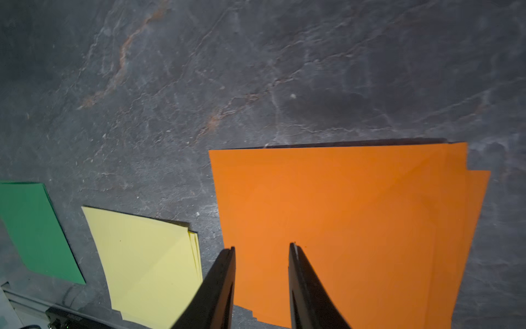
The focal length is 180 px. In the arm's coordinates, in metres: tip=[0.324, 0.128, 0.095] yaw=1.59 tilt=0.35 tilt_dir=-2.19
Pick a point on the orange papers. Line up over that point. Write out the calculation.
Orange papers: pixel (355, 222)
Where the gripper would land: (285, 193)
Gap right in the picture ≈ 0.063 m
Gap up in the picture ≈ -0.018 m
Picture right, in the arm's axes = (cos(yaw), sin(yaw)) = (cos(1.59), sin(1.59)) = (-0.019, 1.000)
Picture up, in the arm's axes = (-sin(yaw), cos(yaw)) = (-1.000, -0.019)
Move = gap right × picture right + gap up × picture up = 0.063 × (-0.019, 1.000) + (-0.018) × (-1.000, -0.019) = (0.017, 0.063) m
New position = tip + move = (0.324, 0.128) + (0.017, 0.063) = (0.341, 0.191) m
Distance to move = √(0.017² + 0.063²) = 0.065 m
Lined up before moving (within 0.02 m)? 0.065 ≥ 0.02, so no
